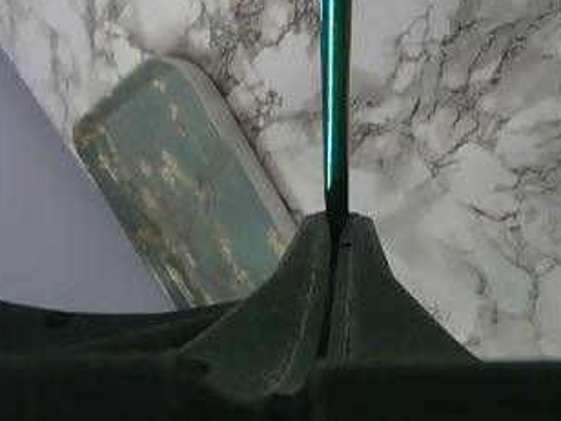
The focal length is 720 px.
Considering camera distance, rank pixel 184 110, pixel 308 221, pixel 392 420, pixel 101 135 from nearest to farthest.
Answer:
pixel 392 420 < pixel 308 221 < pixel 184 110 < pixel 101 135

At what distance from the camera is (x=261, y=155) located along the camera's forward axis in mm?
486

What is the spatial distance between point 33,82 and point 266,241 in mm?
390

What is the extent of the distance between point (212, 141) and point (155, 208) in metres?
0.184

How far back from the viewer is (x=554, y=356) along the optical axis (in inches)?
14.19

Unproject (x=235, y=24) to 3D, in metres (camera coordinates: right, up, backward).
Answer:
(-0.026, 0.110, -0.423)

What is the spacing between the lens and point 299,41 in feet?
1.257

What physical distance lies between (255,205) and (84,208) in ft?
1.237

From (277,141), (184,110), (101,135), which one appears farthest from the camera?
(101,135)

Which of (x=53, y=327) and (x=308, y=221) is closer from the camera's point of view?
(x=308, y=221)

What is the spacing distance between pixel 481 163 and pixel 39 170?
61.9 cm

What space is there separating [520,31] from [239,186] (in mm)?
286

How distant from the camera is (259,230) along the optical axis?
1.755 ft

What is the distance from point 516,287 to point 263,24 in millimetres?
198

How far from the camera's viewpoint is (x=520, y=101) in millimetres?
287

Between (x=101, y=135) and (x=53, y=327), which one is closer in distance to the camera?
(x=53, y=327)

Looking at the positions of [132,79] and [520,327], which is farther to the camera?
[132,79]

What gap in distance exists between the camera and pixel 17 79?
84.1 cm

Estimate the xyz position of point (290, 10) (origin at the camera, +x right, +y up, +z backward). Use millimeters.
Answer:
(5, 106, -374)

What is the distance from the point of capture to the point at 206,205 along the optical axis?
58.5 centimetres

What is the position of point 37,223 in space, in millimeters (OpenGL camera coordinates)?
(-262, -12, -819)

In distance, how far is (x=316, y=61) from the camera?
381 millimetres

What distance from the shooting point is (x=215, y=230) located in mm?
599
